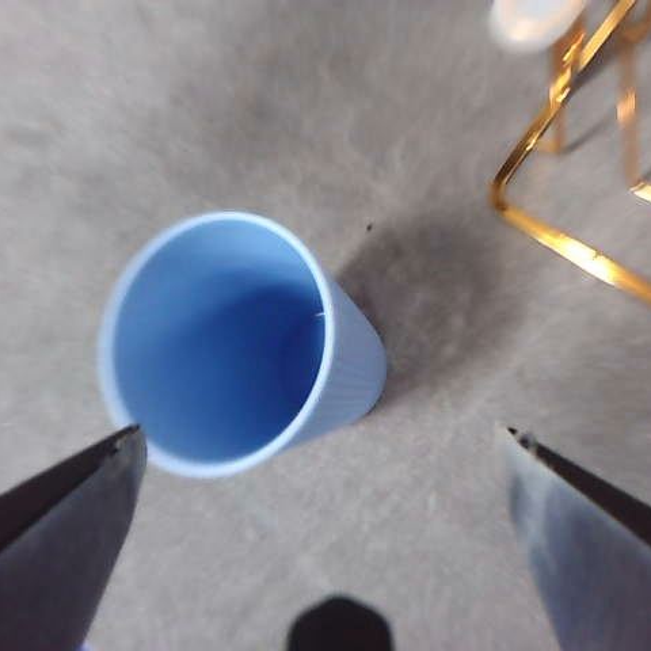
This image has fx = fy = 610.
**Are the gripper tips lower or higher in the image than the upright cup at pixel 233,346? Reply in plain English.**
In the image, the gripper tips appear lower than the upright cup at pixel 233,346.

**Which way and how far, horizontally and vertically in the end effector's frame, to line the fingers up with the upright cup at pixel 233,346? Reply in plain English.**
The gripper should go 44 millimeters to the left and 34 millimeters down.

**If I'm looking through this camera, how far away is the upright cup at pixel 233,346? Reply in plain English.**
Somewhere near 267 millimeters.

